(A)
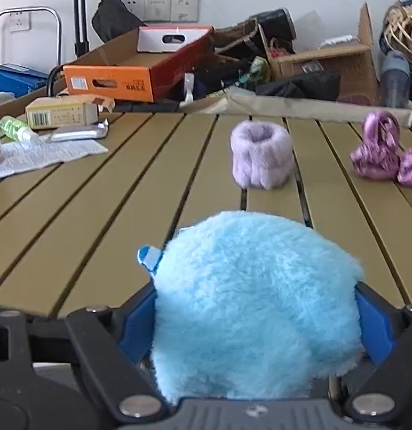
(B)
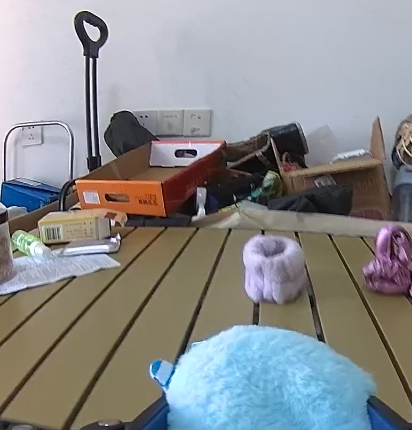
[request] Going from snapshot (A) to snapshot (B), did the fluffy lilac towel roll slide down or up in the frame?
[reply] down
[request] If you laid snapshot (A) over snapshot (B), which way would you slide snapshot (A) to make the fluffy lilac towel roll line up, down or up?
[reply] down
